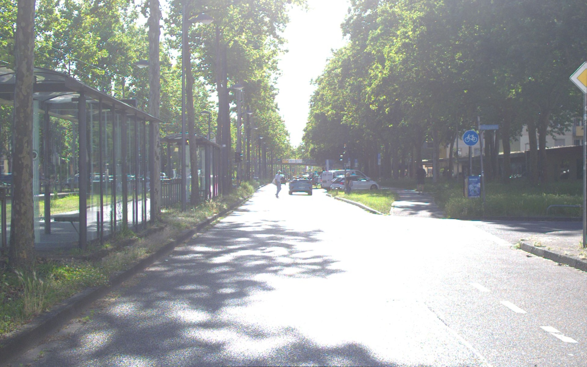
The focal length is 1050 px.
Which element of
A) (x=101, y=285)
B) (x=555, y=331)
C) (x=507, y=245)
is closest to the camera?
(x=555, y=331)

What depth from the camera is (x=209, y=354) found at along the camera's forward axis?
8961 millimetres

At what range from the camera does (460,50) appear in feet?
173

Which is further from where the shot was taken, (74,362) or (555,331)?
(555,331)

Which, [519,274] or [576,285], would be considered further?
[519,274]

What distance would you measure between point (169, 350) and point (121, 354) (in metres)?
0.45

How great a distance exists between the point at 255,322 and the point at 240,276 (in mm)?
4688

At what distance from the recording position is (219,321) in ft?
35.8

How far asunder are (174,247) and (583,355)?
11205mm

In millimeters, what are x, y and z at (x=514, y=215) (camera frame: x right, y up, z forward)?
(7339, -1162, 34555)

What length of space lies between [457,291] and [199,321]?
161 inches

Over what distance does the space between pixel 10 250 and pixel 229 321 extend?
4617 mm

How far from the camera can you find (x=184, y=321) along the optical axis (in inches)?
425

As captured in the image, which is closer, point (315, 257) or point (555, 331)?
point (555, 331)

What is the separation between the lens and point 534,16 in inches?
1490

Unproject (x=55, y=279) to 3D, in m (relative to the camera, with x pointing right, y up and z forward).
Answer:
(-2.78, -1.17, 12.34)

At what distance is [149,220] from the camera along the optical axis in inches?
854

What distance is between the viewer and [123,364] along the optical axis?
27.6 feet

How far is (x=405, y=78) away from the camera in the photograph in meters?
55.5

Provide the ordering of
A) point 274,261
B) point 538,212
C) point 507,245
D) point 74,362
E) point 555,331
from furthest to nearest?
1. point 538,212
2. point 507,245
3. point 274,261
4. point 555,331
5. point 74,362

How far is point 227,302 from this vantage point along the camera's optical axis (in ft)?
40.4

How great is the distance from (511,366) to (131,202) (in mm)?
11630

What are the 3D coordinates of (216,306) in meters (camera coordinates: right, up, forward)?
(-0.85, -1.43, 11.93)
